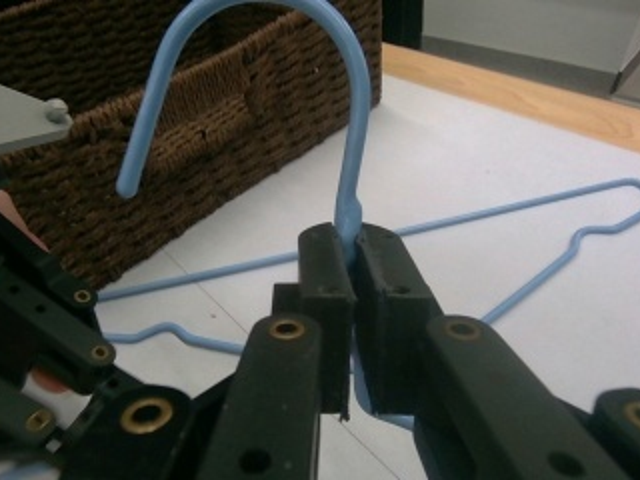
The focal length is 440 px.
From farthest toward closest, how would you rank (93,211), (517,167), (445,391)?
1. (517,167)
2. (93,211)
3. (445,391)

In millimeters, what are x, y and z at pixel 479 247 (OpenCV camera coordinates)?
(103, 5, 287)

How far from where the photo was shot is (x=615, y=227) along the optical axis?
0.284 meters

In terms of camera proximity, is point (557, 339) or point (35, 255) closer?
point (35, 255)

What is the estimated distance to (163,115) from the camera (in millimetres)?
261

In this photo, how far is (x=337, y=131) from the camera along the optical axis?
0.391 metres

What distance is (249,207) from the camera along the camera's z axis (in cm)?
33.9

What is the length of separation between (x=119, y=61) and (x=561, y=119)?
0.455 metres

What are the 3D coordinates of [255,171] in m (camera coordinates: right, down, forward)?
(-0.052, -0.055, 0.347)

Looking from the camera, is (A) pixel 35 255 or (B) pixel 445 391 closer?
(B) pixel 445 391

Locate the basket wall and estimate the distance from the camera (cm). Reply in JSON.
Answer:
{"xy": [213, 91], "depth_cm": 27.9}

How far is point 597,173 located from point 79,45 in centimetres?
48.3

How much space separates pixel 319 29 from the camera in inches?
12.61

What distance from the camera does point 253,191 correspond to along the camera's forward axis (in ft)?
1.150

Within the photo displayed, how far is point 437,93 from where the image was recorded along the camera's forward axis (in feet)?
1.388

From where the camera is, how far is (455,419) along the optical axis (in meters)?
0.060

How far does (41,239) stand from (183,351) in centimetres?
10.7

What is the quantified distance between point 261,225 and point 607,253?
0.227 metres

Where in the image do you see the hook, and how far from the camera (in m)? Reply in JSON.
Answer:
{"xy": [355, 107], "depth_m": 0.116}
